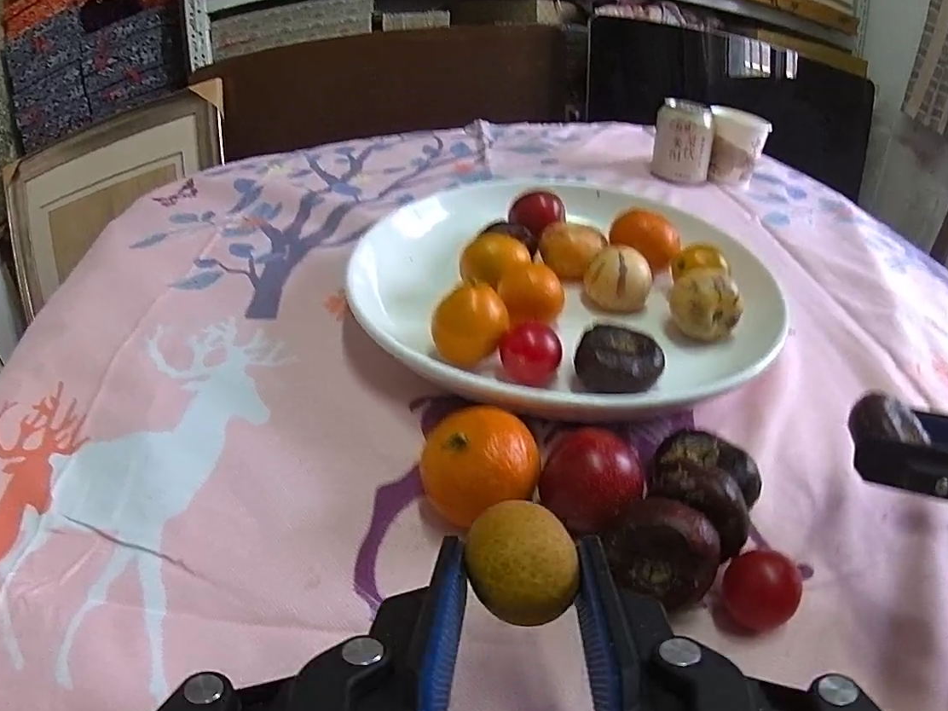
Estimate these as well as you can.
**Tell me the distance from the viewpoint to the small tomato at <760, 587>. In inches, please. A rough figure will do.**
6 in

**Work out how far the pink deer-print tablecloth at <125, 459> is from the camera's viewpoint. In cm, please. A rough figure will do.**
20 cm

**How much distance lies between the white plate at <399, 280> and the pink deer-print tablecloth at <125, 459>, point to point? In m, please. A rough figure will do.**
0.19 m

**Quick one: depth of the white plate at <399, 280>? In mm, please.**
305 mm

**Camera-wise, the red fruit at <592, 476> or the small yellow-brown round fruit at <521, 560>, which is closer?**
the small yellow-brown round fruit

